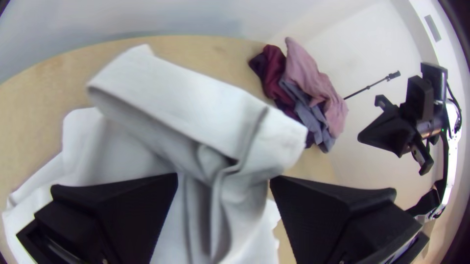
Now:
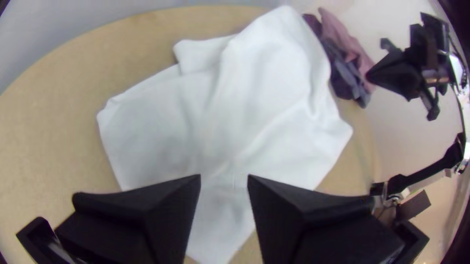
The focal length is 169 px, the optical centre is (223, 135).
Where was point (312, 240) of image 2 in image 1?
on the gripper
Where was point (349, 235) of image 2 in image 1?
on the gripper
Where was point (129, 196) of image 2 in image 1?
on the gripper
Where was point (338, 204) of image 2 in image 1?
on the gripper
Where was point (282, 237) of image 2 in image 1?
on the gripper
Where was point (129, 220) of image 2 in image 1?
on the gripper
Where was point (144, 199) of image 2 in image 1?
on the gripper
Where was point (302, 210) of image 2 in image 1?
on the gripper
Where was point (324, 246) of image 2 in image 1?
on the gripper
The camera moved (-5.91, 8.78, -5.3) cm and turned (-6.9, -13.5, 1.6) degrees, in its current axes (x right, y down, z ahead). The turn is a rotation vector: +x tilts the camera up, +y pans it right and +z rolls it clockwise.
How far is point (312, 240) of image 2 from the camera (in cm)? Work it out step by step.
Same point in image 1: it moves with the camera, so can't triangulate
Depth: about 3.4 cm
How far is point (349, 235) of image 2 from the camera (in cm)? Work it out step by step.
Same point in image 1: it moves with the camera, so can't triangulate
Depth: about 2.9 cm
